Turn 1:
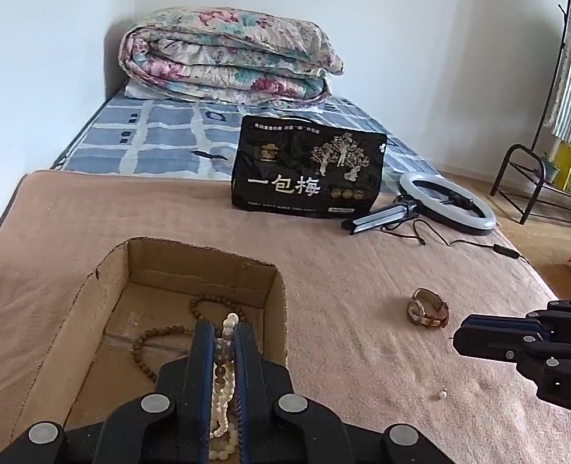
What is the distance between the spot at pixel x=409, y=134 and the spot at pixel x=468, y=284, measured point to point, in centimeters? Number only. 158.6
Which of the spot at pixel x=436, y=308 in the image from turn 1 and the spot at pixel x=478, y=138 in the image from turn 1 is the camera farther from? spot at pixel x=478, y=138 in the image from turn 1
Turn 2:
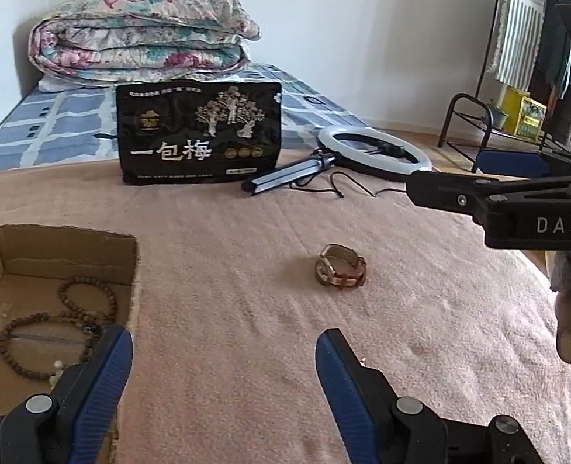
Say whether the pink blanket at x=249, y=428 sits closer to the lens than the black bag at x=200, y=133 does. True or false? True.
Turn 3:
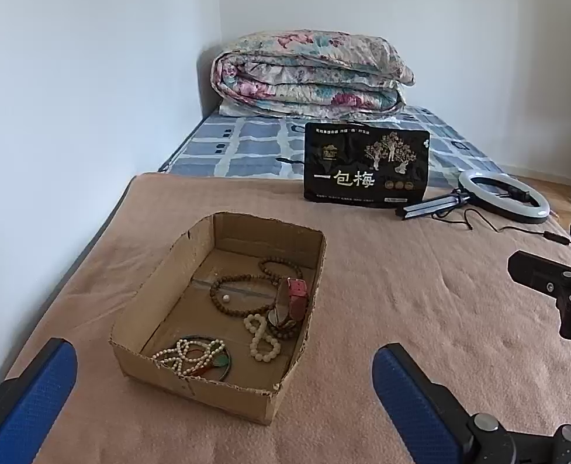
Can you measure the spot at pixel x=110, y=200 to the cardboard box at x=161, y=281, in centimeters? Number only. 30.0
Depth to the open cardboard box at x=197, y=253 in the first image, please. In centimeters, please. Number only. 35.6
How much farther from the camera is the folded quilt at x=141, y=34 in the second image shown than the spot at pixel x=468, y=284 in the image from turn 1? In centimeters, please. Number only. 40.0
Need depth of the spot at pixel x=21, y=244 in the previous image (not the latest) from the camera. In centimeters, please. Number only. 28.3
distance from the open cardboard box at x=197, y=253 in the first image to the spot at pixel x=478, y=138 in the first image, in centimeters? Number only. 224.3
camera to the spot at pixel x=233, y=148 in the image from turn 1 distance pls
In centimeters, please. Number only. 78.4
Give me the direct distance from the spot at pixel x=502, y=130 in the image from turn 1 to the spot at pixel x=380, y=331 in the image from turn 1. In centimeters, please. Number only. 225.7
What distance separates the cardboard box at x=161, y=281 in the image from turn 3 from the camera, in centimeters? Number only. 39.3
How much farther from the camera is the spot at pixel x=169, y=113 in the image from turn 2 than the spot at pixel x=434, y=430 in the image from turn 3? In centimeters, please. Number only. 38.2
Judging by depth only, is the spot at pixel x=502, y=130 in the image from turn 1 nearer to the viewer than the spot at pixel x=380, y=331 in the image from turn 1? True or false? False.
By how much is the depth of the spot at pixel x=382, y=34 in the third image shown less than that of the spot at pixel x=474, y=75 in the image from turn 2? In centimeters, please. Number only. 56.0
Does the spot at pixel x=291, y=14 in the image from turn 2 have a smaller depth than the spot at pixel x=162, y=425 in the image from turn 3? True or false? False.
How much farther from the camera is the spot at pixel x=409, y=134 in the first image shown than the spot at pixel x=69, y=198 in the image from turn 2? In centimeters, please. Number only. 149.3
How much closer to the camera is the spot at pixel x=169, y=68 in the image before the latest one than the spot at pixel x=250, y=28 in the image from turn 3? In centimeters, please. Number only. 47.4
